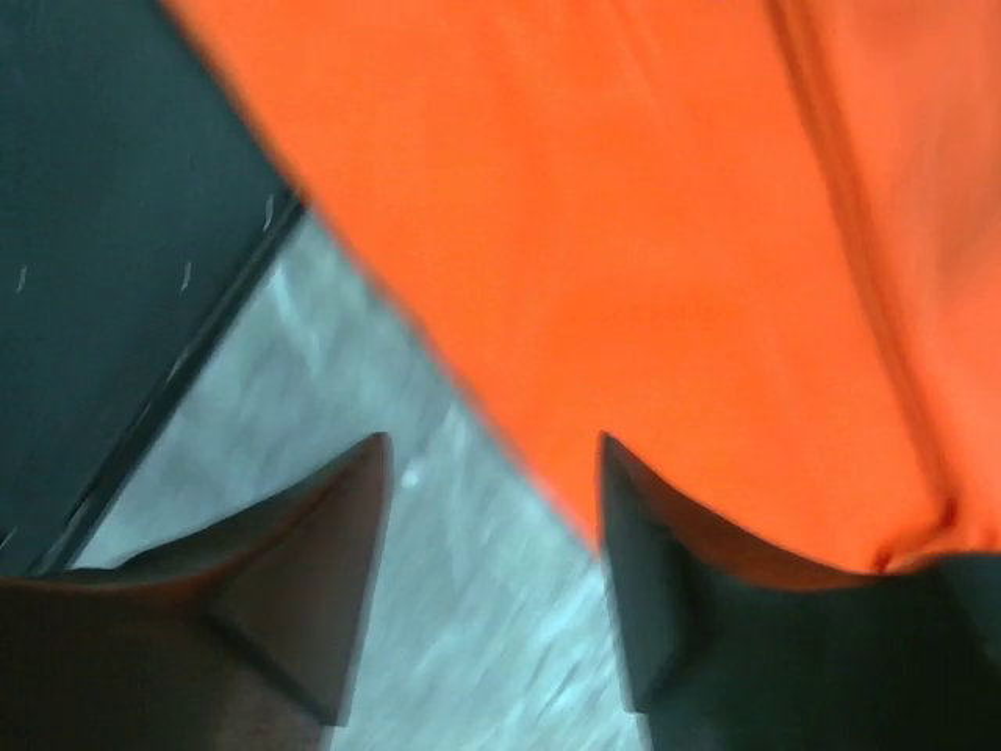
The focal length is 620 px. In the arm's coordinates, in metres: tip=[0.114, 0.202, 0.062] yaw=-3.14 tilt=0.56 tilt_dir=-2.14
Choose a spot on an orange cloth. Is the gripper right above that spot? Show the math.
Orange cloth: pixel (690, 227)
Going straight down, the gripper lands at: (443, 367)
Error right in the image ≈ 0.085 m
Error up in the image ≈ 0.040 m
Image right, in the arm's axes = (cos(yaw), sin(yaw)) = (cos(-3.14), sin(-3.14)) = (-1.000, -0.002)
Image up, in the arm's axes = (-sin(yaw), cos(yaw)) = (0.002, -1.000)
Move = error right × image right + error up × image up = 0.085 × (-1.000, -0.002) + 0.040 × (0.002, -1.000) = (-0.085, -0.040) m
Target = tip + move = (0.114, 0.202) + (-0.085, -0.040) = (0.029, 0.162) m
Length of the move = √((-0.085)² + (-0.040)²) = 0.094 m
Lined up (within 0.02 m)? 0.094 ≥ 0.02, so no
